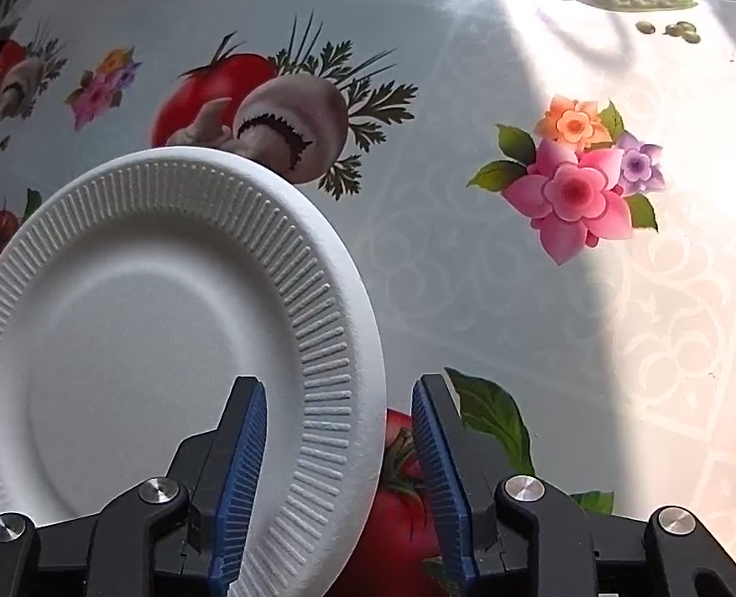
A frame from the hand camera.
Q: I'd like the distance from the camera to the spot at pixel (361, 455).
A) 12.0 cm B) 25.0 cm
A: A
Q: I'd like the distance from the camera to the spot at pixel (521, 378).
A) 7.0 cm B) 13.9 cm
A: B
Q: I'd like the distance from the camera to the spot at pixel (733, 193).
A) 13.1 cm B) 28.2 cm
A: A
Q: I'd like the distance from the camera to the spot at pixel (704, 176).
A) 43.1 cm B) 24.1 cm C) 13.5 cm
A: C
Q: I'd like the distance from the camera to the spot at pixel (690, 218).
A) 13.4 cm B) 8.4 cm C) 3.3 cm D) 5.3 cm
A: A
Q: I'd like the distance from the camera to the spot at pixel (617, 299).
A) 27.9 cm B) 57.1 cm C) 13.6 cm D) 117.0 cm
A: C
